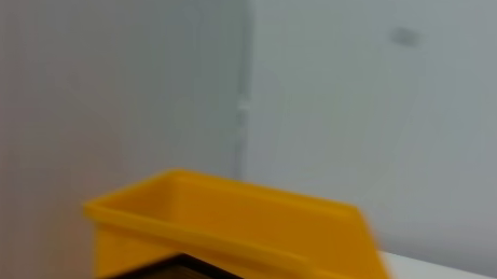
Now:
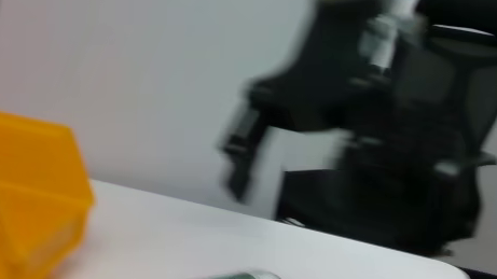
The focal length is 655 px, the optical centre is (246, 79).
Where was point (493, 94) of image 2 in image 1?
out of view
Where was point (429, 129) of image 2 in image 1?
out of view
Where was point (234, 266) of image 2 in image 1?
out of view
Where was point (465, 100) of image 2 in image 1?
out of view
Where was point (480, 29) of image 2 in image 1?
out of view
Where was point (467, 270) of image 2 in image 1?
out of view
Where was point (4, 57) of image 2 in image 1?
[260, 126]
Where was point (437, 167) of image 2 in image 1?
out of view
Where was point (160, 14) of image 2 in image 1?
[411, 71]
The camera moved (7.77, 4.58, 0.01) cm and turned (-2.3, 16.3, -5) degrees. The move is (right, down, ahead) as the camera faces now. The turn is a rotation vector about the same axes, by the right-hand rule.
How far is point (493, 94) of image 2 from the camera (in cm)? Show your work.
In image 1: out of view, so can't triangulate
Estimated depth ≈ 209.0 cm
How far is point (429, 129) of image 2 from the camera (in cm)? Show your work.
In image 1: out of view, so can't triangulate
Estimated depth ≈ 218.4 cm
